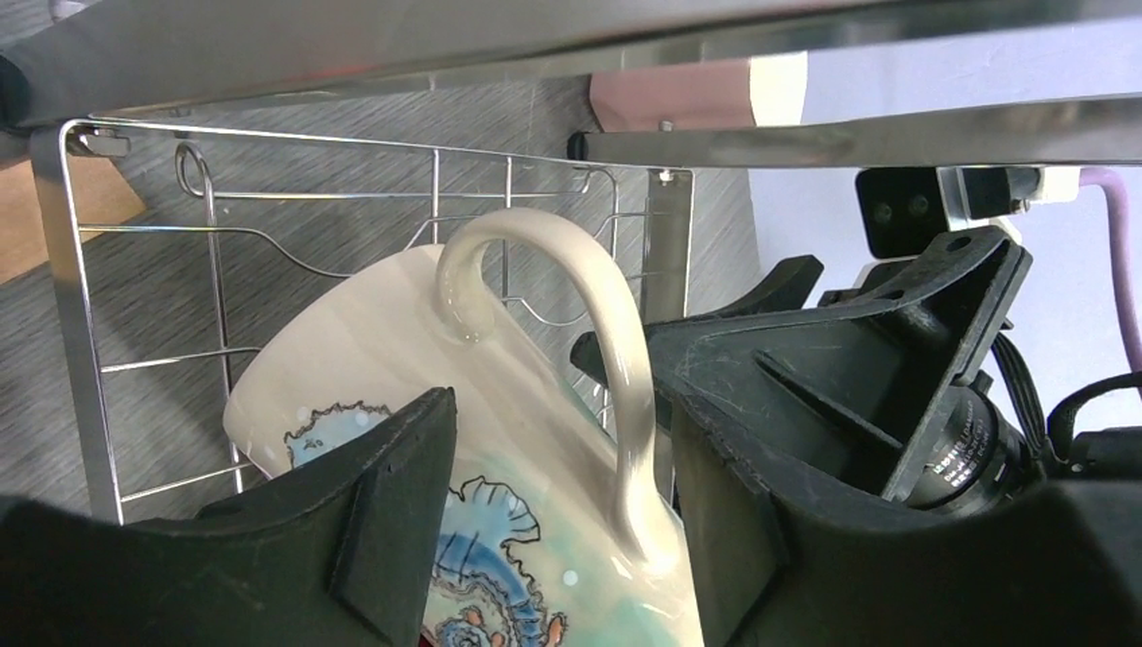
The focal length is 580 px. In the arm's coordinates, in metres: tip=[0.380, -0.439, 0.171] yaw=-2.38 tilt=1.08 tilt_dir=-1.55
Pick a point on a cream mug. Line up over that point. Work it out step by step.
Cream mug: pixel (560, 569)
Going straight down, the gripper lands at: (516, 386)
Offset right in the picture ~ -0.007 m, ignoring height (the point only appears right of the landing spot because of the viewpoint)
Offset up in the picture ~ -0.043 m
Picture right, in the arm's axes = (cos(yaw), sin(yaw)) = (cos(-2.38), sin(-2.38)) = (-0.724, -0.690)
Picture up, in the arm's axes = (-sin(yaw), cos(yaw)) = (0.690, -0.724)
Move = offset right * picture right + offset up * picture up = -0.007 * (-0.724, -0.690) + (-0.043) * (0.690, -0.724) = (-0.025, 0.036) m
Target = tip + move = (0.380, -0.439) + (-0.025, 0.036) = (0.355, -0.403) m
Length of the move = sqrt((-0.025)**2 + 0.036**2) = 0.044 m
Lined up to begin with (within 0.02 m)? 0.044 >= 0.02, so no
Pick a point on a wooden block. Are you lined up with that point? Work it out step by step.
Wooden block: pixel (108, 202)
Going straight down, the gripper lands at: (516, 386)
Offset right in the picture ~ -0.059 m
Offset up in the picture ~ 0.050 m
Picture right, in the arm's axes = (cos(yaw), sin(yaw)) = (cos(-2.38), sin(-2.38)) = (-0.724, -0.690)
Picture up, in the arm's axes = (-sin(yaw), cos(yaw)) = (0.690, -0.724)
Move = offset right * picture right + offset up * picture up = -0.059 * (-0.724, -0.690) + 0.050 * (0.690, -0.724) = (0.077, 0.005) m
Target = tip + move = (0.380, -0.439) + (0.077, 0.005) = (0.457, -0.434) m
Length of the move = sqrt(0.077**2 + 0.005**2) = 0.077 m
Lined up (within 0.02 m)? 0.077 >= 0.02, so no
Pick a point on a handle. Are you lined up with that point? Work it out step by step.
Handle: pixel (644, 529)
Going straight down, the gripper lands at: (516, 386)
Offset right in the picture ~ 0.009 m
Offset up in the picture ~ -0.034 m
Picture right, in the arm's axes = (cos(yaw), sin(yaw)) = (cos(-2.38), sin(-2.38)) = (-0.724, -0.690)
Picture up, in the arm's axes = (-sin(yaw), cos(yaw)) = (0.690, -0.724)
Move = offset right * picture right + offset up * picture up = 0.009 * (-0.724, -0.690) + (-0.034) * (0.690, -0.724) = (-0.030, 0.018) m
Target = tip + move = (0.380, -0.439) + (-0.030, 0.018) = (0.350, -0.421) m
Length of the move = sqrt((-0.030)**2 + 0.018**2) = 0.035 m
Lined up (within 0.02 m)? 0.035 >= 0.02, so no
